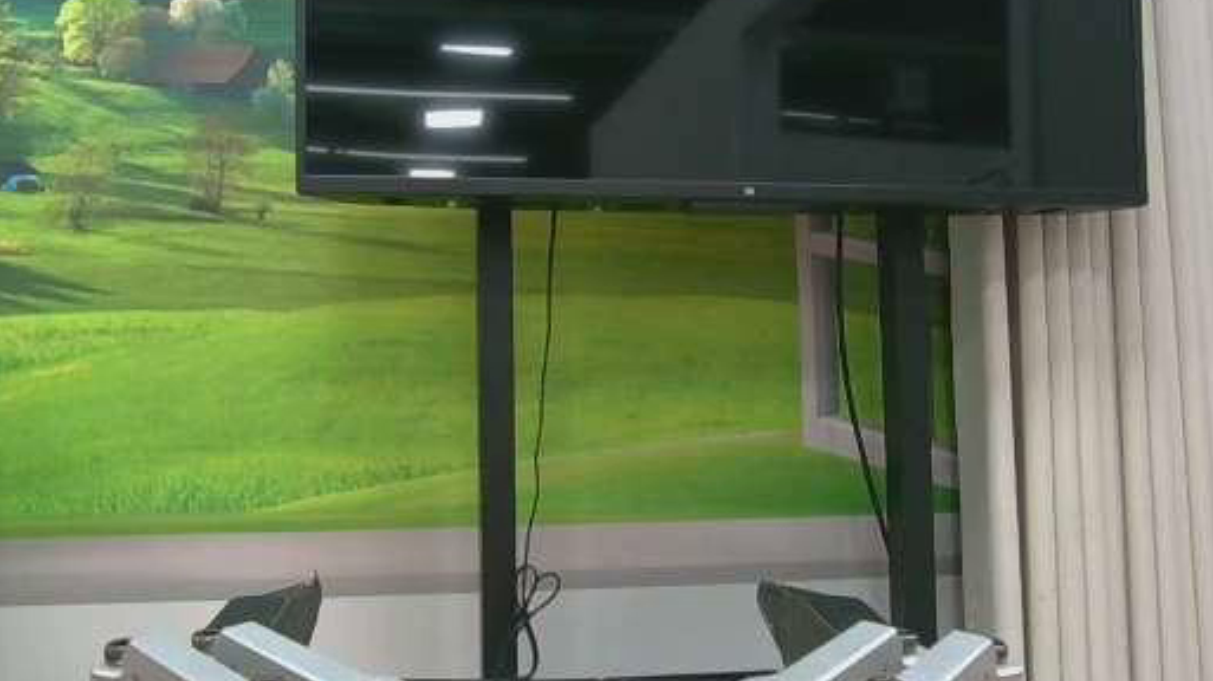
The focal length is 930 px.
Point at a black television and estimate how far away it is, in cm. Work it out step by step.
Pixel: (864, 13)
Endpoints: (301, 11), (1138, 11)
Apparent size = 1138 - 301 = 837 px
True size ~ 94.4 cm
Distance from the camera = focal length * true size / apparent size = 930 * 94.4 / 837 = 104.9 cm
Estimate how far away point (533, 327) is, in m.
1.218
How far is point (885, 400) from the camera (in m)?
1.163
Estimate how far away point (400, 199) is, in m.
0.972
